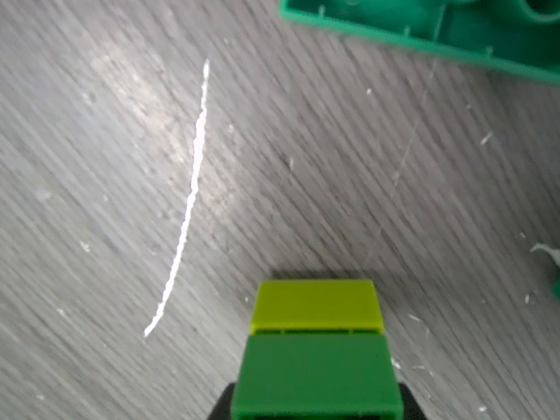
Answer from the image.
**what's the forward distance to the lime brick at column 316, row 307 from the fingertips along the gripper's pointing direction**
1.0 cm.

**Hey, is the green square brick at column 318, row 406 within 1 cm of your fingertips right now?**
No.

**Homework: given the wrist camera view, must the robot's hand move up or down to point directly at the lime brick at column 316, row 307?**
Up.

